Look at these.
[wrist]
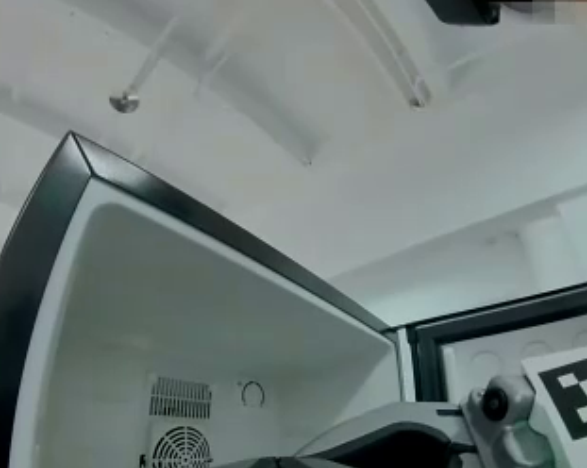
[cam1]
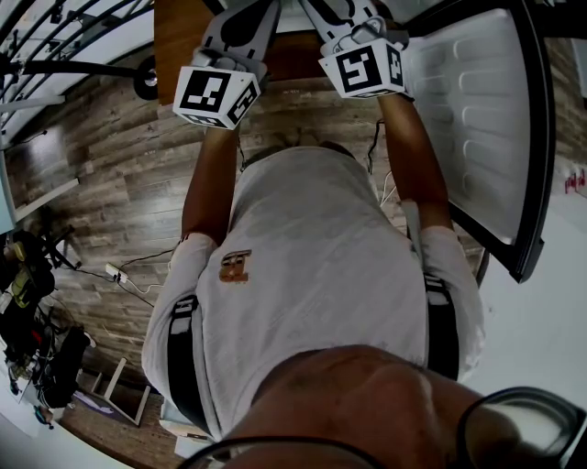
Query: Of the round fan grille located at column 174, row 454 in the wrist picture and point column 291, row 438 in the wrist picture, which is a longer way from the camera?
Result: Point column 291, row 438 in the wrist picture.
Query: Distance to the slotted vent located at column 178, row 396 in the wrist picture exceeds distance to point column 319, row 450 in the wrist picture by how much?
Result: 18.4 cm.
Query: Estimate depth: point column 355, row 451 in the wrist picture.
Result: 12.0 cm.
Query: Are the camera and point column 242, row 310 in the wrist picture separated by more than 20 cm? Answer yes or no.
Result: Yes.
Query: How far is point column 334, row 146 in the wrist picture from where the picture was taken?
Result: 353.7 cm.
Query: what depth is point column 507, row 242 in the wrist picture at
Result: 319.3 cm.
